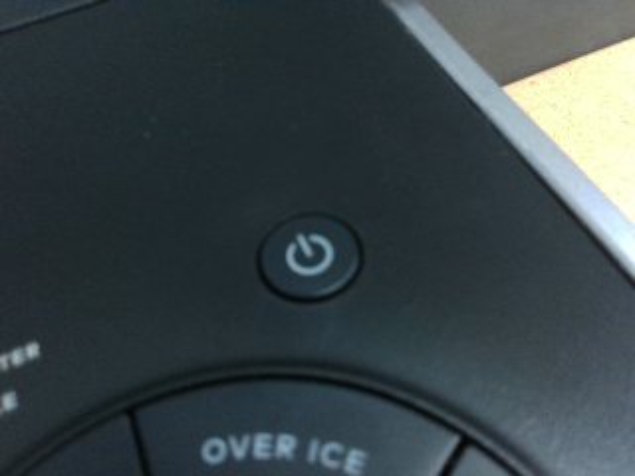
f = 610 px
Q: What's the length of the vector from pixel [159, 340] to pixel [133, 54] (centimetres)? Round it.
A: It comes to 5 cm.
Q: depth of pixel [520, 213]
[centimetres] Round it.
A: Pixel [520, 213] sits about 7 cm away.
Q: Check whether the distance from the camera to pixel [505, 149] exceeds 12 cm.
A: no
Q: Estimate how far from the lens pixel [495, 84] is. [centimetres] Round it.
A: That's 9 cm.
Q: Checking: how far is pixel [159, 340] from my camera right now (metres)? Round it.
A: 0.07 m from the camera.
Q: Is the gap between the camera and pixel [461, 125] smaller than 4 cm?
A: no
